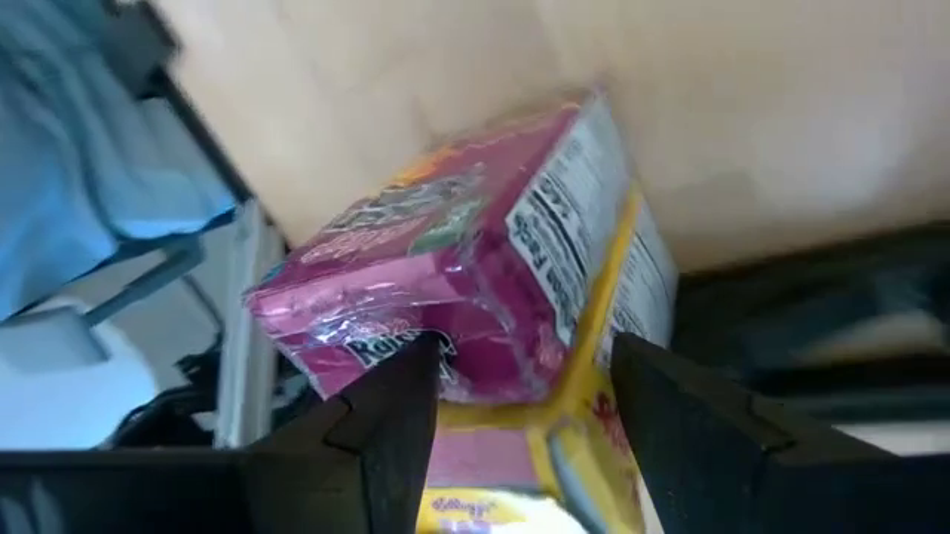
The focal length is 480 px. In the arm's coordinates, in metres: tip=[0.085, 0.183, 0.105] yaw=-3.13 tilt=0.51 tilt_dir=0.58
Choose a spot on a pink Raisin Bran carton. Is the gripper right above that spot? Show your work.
Pink Raisin Bran carton: at (460, 257)
Where the gripper would land: (522, 349)
Gap right in the picture ~ -0.012 m
Gap up in the picture ~ 0.026 m
Picture right, in the arm's axes = (cos(yaw), sin(yaw)) = (cos(-3.13), sin(-3.13)) = (-1.000, -0.012)
Picture up, in the arm's axes = (-sin(yaw), cos(yaw)) = (0.012, -1.000)
Move = gap right * picture right + gap up * picture up = -0.012 * (-1.000, -0.012) + 0.026 * (0.012, -1.000) = (0.012, -0.026) m
New position = tip + move = (0.085, 0.183) + (0.012, -0.026) = (0.097, 0.157) m
Length of the move = sqrt(0.012**2 + (-0.026)**2) = 0.029 m
Lined up (within 0.02 m)? 0.029 >= 0.02, so no
